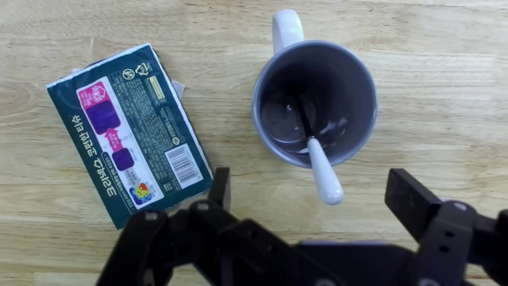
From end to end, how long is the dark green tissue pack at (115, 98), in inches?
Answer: ~6.3 in
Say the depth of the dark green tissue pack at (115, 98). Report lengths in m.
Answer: ~0.282 m
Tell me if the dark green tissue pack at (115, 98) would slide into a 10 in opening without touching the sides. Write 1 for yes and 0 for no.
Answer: 1
